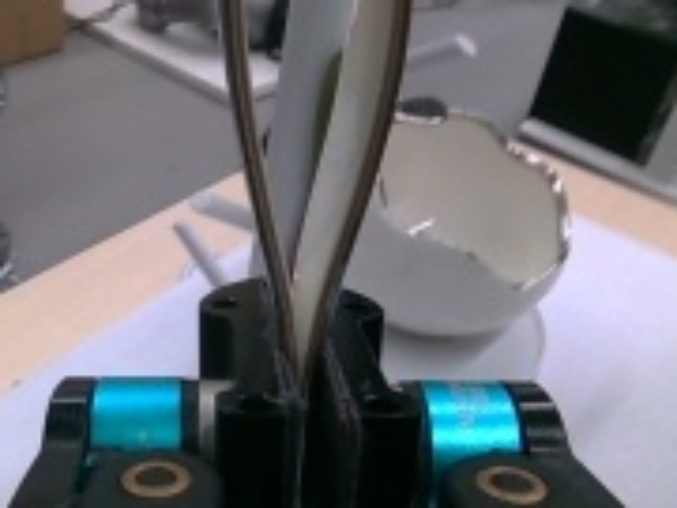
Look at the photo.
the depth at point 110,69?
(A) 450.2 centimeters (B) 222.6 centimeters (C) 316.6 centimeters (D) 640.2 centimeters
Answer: (B) 222.6 centimeters
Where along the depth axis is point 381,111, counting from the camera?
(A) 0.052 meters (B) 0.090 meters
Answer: (B) 0.090 meters
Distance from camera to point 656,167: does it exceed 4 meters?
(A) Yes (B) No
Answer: (B) No
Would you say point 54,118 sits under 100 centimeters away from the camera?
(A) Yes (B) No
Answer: (B) No
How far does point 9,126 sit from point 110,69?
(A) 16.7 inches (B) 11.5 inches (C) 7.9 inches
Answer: (A) 16.7 inches
